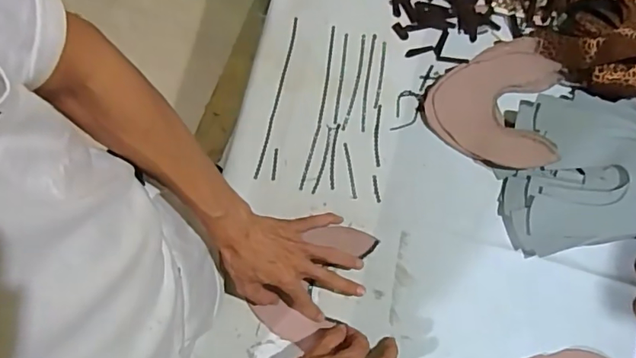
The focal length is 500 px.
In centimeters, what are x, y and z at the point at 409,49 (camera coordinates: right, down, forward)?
(13.2, -18.7, 71.4)

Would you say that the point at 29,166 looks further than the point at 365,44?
No

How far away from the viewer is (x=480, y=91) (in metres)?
0.694

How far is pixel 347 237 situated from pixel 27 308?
443mm

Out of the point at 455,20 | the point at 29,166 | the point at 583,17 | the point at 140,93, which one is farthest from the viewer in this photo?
the point at 455,20

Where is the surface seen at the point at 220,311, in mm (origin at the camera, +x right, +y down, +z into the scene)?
(-124, 169, 637)

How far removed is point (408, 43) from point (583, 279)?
398 millimetres

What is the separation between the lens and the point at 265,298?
613 mm

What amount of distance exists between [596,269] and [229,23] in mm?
1352

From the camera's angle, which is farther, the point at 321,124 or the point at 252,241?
the point at 321,124

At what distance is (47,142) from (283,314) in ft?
1.319

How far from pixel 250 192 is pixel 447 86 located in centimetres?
31.1

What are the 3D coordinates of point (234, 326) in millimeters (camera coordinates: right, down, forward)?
(-106, 189, 639)

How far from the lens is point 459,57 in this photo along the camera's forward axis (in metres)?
0.710

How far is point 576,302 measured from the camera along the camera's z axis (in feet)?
2.125

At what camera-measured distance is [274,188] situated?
670 mm

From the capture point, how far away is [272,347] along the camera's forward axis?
637 mm

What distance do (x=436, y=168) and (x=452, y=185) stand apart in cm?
3.1

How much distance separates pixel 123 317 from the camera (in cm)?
35.1

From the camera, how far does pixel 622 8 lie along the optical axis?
2.131 ft

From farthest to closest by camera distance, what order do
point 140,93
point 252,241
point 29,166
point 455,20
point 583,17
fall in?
point 455,20 → point 583,17 → point 252,241 → point 140,93 → point 29,166

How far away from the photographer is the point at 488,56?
2.311 ft

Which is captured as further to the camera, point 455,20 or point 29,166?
point 455,20
